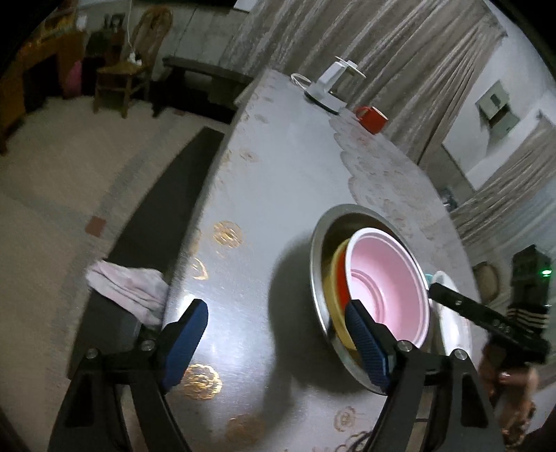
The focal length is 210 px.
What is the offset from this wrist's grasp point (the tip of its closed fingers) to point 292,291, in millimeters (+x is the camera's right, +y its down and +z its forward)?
(14, 7, 48)

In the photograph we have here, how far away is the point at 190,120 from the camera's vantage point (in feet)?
4.96

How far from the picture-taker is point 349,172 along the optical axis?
355 mm

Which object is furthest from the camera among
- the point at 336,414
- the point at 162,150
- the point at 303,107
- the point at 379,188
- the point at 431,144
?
the point at 431,144

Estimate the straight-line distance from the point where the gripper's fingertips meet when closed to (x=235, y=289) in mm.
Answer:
40

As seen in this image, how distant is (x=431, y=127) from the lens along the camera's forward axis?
135.7 cm

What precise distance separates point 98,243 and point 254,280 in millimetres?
1046

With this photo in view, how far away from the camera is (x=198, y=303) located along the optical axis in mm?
102

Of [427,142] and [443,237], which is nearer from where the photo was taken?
[443,237]

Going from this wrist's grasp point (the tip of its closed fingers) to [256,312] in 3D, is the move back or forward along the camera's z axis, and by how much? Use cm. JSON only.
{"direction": "forward", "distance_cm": 2.4}

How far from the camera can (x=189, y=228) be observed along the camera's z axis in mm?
165

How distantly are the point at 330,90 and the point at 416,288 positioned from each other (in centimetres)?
57.9

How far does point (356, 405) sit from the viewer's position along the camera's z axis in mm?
145

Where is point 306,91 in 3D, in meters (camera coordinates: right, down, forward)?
(0.094, -0.465, 0.534)

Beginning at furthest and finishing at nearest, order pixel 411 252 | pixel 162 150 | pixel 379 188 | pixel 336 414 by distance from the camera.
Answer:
pixel 162 150
pixel 379 188
pixel 411 252
pixel 336 414

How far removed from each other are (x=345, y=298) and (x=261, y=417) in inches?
4.09

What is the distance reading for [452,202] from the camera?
2.05m

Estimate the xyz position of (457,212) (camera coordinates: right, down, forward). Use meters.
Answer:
(2.275, -0.380, 1.945)

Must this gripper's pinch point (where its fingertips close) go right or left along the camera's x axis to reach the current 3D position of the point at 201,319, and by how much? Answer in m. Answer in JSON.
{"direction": "left", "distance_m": 0.038}

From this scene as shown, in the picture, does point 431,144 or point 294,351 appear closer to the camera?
point 294,351

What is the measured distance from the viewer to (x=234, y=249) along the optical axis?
0.567 ft

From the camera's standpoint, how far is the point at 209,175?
204mm

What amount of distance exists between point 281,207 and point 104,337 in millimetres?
411

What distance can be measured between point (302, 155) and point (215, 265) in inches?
8.84

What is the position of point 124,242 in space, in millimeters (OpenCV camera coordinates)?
(-347, -2, 401)

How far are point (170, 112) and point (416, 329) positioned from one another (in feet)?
6.80

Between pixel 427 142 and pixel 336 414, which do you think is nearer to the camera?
pixel 336 414
